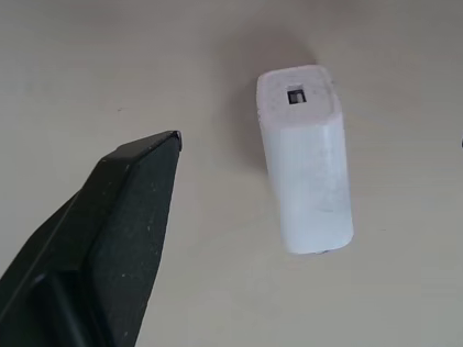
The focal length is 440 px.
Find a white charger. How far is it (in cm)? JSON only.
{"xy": [300, 118], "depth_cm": 11.8}
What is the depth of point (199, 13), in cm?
13.5
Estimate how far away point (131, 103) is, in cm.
14.7
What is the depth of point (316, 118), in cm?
11.7
